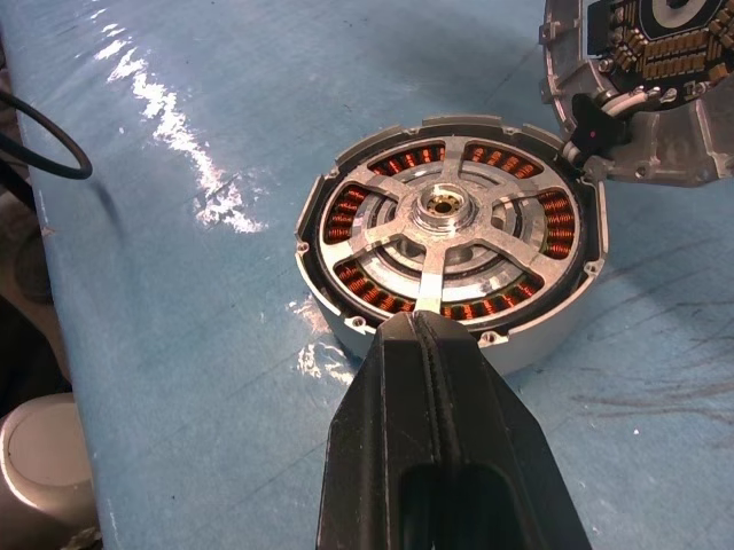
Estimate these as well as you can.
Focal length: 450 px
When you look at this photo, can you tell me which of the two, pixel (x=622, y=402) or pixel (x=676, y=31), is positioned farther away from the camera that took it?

pixel (x=622, y=402)

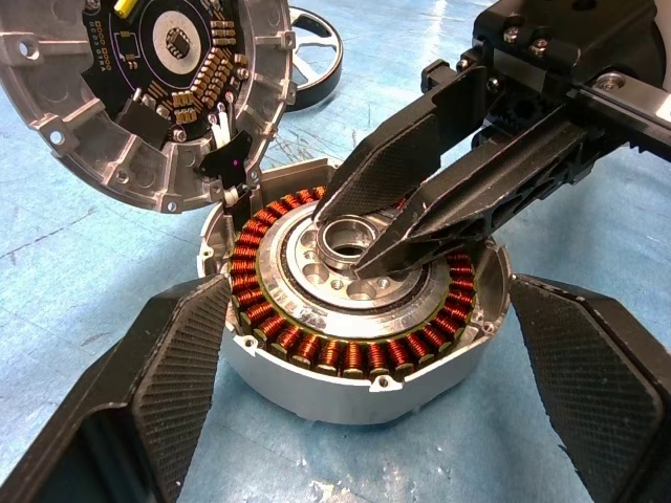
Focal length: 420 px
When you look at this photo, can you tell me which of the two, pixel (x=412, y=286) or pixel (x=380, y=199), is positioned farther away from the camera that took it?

pixel (x=380, y=199)

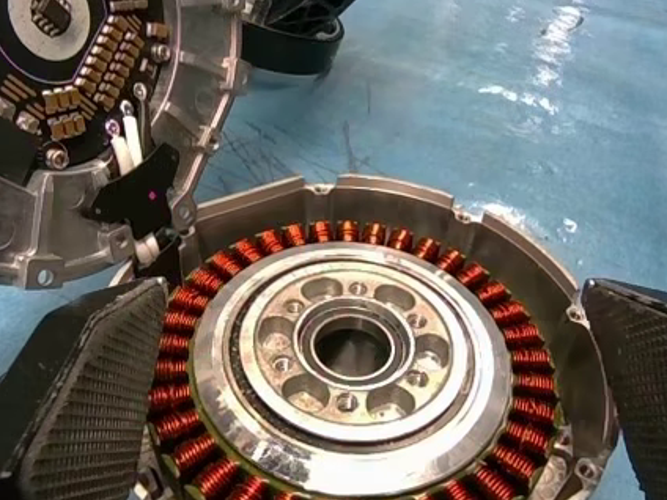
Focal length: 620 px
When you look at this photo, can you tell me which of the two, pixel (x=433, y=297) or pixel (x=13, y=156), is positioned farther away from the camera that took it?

pixel (x=433, y=297)

